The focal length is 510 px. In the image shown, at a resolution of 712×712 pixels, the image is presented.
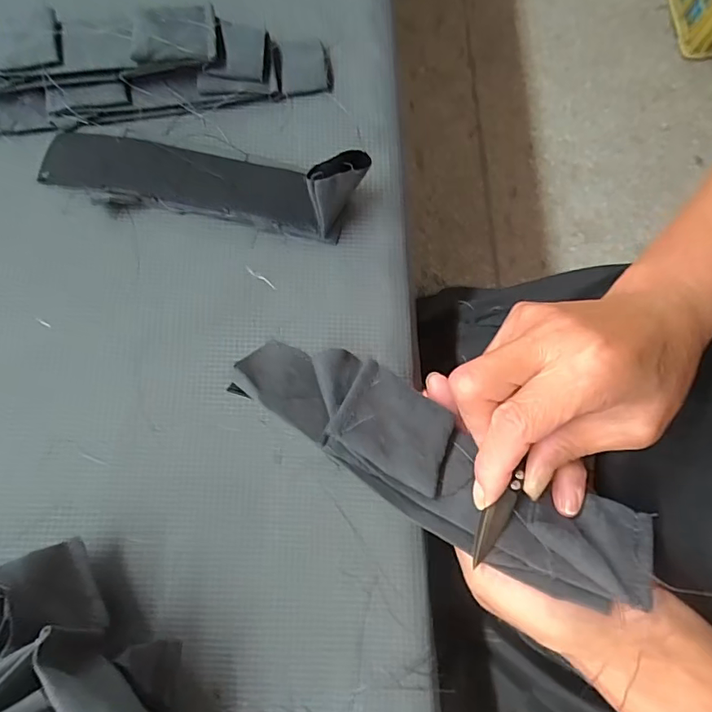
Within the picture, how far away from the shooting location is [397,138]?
35.4 cm

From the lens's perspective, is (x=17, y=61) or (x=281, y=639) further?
(x=17, y=61)

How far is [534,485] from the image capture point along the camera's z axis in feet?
0.705

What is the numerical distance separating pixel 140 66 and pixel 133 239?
0.368 ft

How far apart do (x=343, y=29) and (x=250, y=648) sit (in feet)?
1.330

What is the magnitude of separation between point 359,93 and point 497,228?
3.118ft

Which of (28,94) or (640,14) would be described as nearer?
(28,94)

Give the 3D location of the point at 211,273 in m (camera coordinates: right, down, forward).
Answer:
(-0.090, -0.051, 0.314)

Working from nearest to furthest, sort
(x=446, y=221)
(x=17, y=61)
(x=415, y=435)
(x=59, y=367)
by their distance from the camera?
1. (x=415, y=435)
2. (x=59, y=367)
3. (x=17, y=61)
4. (x=446, y=221)

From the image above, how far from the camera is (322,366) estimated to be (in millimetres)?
225

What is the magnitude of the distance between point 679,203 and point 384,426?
1.402m

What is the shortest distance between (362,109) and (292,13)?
0.099m

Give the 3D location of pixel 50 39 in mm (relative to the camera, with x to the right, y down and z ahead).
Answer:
(-195, -203, 324)

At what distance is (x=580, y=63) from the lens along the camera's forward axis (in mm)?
1360

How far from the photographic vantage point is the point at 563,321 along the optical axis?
0.197 metres

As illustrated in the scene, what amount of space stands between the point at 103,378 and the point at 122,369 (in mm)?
12

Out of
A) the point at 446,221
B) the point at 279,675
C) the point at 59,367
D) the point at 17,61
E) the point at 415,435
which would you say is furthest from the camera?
the point at 446,221

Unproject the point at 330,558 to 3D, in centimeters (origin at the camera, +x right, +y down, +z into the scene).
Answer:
(-1.4, 11.0, 27.4)

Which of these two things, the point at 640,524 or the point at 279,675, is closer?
the point at 640,524

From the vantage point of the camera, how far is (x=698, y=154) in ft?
4.363

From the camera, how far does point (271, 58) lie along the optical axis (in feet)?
1.122

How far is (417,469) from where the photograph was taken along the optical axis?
213mm

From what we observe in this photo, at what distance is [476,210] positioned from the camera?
125.3 cm
